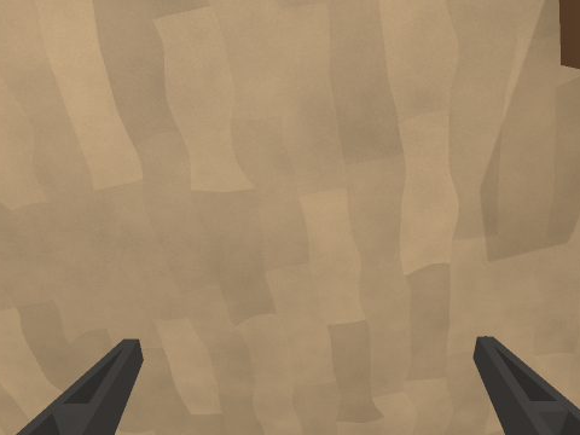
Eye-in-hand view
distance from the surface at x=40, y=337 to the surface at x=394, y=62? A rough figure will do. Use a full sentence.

The real-world distance between the surface at x=40, y=337 and the surface at x=394, y=62 is approximately 9 inches.

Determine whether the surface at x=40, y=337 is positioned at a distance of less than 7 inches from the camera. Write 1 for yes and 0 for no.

0

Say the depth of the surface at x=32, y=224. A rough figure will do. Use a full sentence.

Judging by eye, the surface at x=32, y=224 is 8 inches from the camera.

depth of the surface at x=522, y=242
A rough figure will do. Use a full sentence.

In this image, the depth of the surface at x=522, y=242 is roughly 8 inches.

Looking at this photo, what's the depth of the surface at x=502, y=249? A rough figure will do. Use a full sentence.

In this image, the depth of the surface at x=502, y=249 is roughly 8 inches.

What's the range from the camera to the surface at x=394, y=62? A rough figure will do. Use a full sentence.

The camera is separated from the surface at x=394, y=62 by 7 inches.

